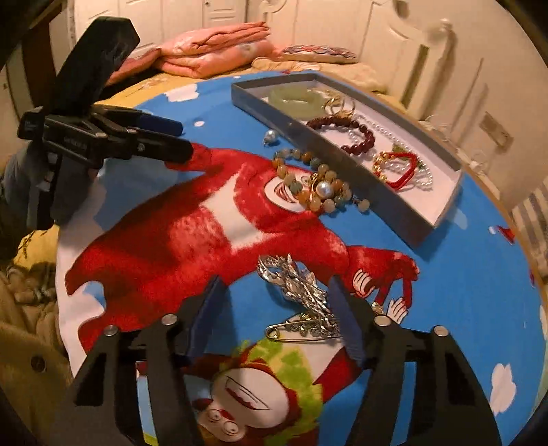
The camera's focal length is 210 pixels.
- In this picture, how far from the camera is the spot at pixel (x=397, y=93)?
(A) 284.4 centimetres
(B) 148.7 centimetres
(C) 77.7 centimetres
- (C) 77.7 centimetres
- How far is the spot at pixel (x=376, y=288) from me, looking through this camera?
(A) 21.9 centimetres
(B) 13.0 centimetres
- (B) 13.0 centimetres
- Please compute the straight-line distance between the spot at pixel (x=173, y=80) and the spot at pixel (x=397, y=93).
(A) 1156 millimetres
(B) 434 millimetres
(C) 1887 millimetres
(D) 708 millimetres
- (A) 1156 millimetres
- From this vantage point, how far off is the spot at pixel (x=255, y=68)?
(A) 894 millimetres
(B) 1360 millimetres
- (A) 894 millimetres
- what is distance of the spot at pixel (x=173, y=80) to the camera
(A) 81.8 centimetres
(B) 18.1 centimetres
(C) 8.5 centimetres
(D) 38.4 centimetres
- (A) 81.8 centimetres
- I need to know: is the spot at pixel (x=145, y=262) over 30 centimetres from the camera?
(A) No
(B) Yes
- (A) No
